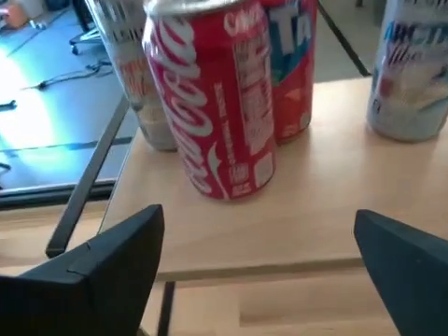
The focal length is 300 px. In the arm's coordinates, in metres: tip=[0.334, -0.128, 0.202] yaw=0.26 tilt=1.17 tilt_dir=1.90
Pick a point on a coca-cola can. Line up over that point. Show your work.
Coca-cola can: at (217, 104)
Spot straight below the gripper: (280, 301)
Error right in the picture ≈ -0.019 m
Error up in the picture ≈ 0.067 m
Picture right, in the arm's axes = (cos(yaw), sin(yaw)) = (cos(0.26), sin(0.26)) = (0.966, 0.257)
Picture up, in the arm's axes = (-sin(yaw), cos(yaw)) = (-0.257, 0.966)
Move = error right × picture right + error up × picture up = -0.019 × (0.966, 0.257) + 0.067 × (-0.257, 0.966) = (-0.036, 0.060) m
Goal = tip + move = (0.334, -0.128) + (-0.036, 0.060) = (0.298, -0.068) m
Length of the move = √((-0.036)² + 0.060²) = 0.070 m
Lined up already (within 0.02 m)? 0.070 ≥ 0.02, so no
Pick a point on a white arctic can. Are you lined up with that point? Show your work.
White arctic can: at (420, 65)
Spot straight below the gripper: (280, 301)
Error right in the picture ≈ 0.102 m
Error up in the picture ≈ 0.117 m
Picture right, in the arm's axes = (cos(yaw), sin(yaw)) = (cos(0.26), sin(0.26)) = (0.966, 0.257)
Picture up, in the arm's axes = (-sin(yaw), cos(yaw)) = (-0.257, 0.966)
Move = error right × picture right + error up × picture up = 0.102 × (0.966, 0.257) + 0.117 × (-0.257, 0.966) = (0.068, 0.139) m
Goal = tip + move = (0.334, -0.128) + (0.068, 0.139) = (0.402, 0.011) m
Length of the move = √(0.068² + 0.139²) = 0.155 m
Lined up (within 0.02 m)? 0.155 ≥ 0.02, so no
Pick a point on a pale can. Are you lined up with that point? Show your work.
Pale can: at (134, 75)
Spot straight below the gripper: (280, 301)
Error right in the picture ≈ -0.083 m
Error up in the picture ≈ 0.131 m
Picture right, in the arm's axes = (cos(yaw), sin(yaw)) = (cos(0.26), sin(0.26)) = (0.966, 0.257)
Picture up, in the arm's axes = (-sin(yaw), cos(yaw)) = (-0.257, 0.966)
Move = error right × picture right + error up × picture up = -0.083 × (0.966, 0.257) + 0.131 × (-0.257, 0.966) = (-0.114, 0.105) m
Goal = tip + move = (0.334, -0.128) + (-0.114, 0.105) = (0.220, -0.023) m
Length of the move = √((-0.114)² + 0.105²) = 0.155 m
Lined up (within 0.02 m)? 0.155 ≥ 0.02, so no
